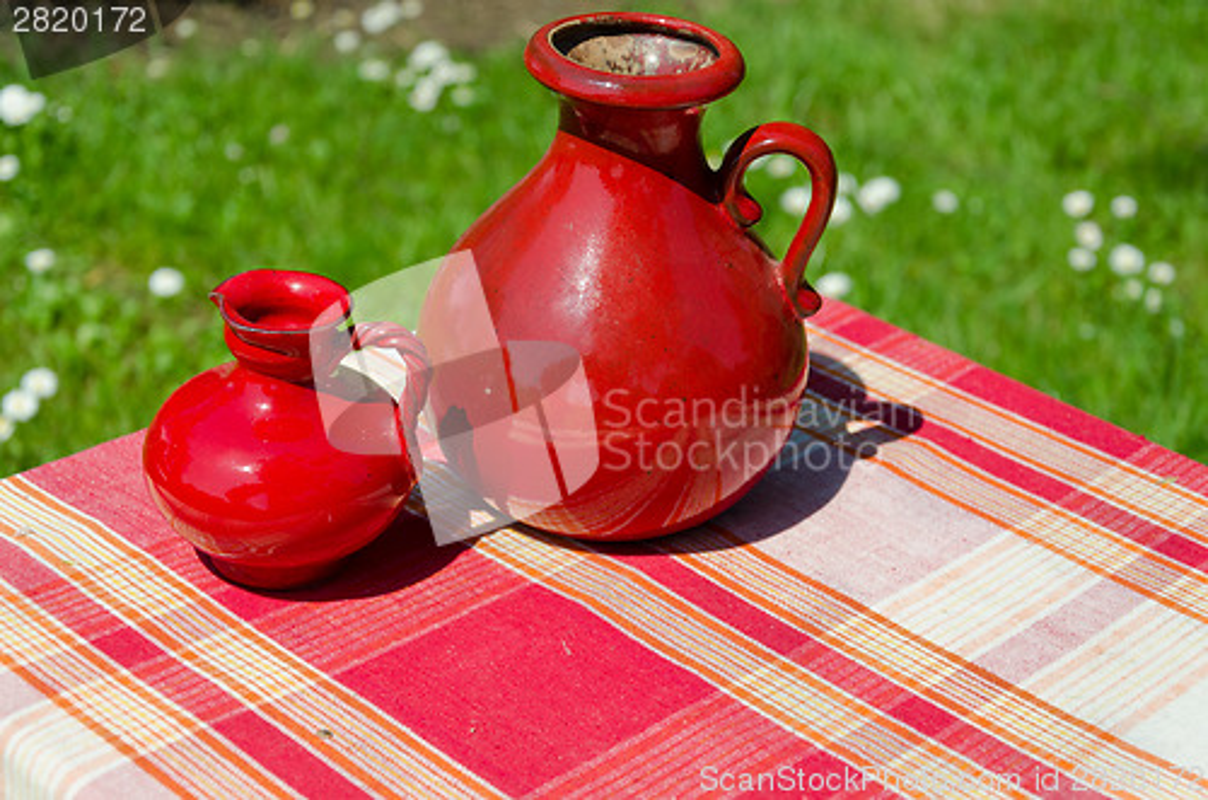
the jug handle seen at (812, 213) grasp width - 5.0 cm.
the jug handle seen at (812, 213) length - 8.9 cm.
the jug handle seen at (812, 213) depth value - 98.6 cm.
range the jug handle seen at (812, 213) to the jug mouth opening seen at (634, 61) - 11.2 cm.
